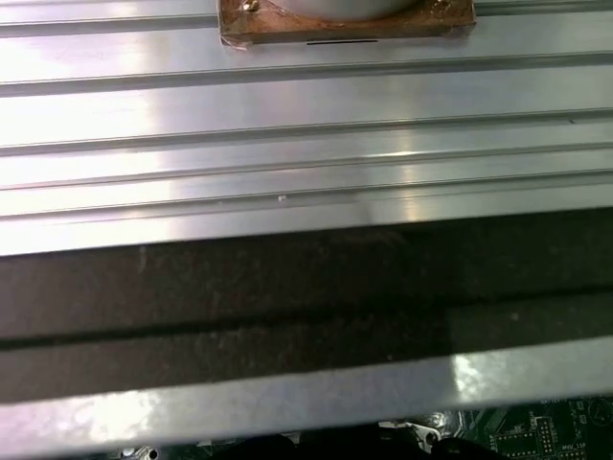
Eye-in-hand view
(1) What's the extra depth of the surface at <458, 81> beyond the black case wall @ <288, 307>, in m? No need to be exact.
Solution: Estimated 0.20 m.
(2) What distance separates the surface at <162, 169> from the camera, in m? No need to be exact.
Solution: 0.22 m from the camera.
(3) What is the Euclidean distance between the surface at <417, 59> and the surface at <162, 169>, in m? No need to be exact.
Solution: Looks like 0.17 m.
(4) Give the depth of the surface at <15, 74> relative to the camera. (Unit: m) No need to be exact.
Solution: Close to 0.22 m.
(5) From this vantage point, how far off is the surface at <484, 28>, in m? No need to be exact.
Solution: Close to 0.24 m.
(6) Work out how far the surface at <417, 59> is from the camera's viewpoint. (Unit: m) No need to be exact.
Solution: I'd estimate 0.24 m.
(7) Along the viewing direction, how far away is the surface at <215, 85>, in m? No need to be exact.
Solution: Somewhere near 0.23 m.
